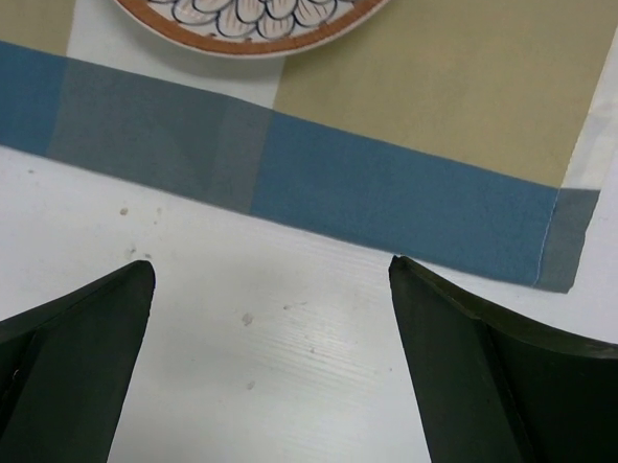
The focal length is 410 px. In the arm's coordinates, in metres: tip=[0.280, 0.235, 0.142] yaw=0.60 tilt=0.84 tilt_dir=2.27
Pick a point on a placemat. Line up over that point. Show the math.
Placemat: pixel (435, 138)
Spot straight below the gripper: (296, 239)
Gap right in the picture ≈ 0.083 m
Gap up in the picture ≈ 0.061 m
Picture right, in the arm's axes = (cos(yaw), sin(yaw)) = (cos(0.60), sin(0.60)) = (0.825, 0.565)
Picture up, in the arm's axes = (-sin(yaw), cos(yaw)) = (-0.565, 0.825)
Move = gap right · picture right + gap up · picture up = 0.083 · (0.825, 0.565) + 0.061 · (-0.565, 0.825) = (0.034, 0.097) m
Target = tip + move = (0.280, 0.235) + (0.034, 0.097) = (0.314, 0.332) m
Length of the move = √(0.034² + 0.097²) = 0.103 m
Already lined up (within 0.02 m)? 0.103 ≥ 0.02, so no
